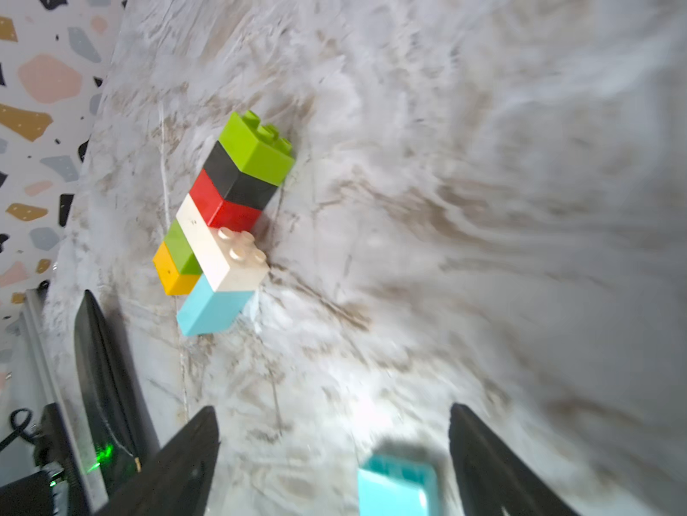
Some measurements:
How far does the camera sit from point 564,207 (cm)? 11.4 centimeters.
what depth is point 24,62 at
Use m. 0.342 meters.
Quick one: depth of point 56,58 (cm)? 35.9 centimeters.
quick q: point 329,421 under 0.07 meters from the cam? No.
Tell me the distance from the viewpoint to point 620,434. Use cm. 10.2 centimeters.
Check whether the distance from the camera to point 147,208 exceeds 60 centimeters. No.
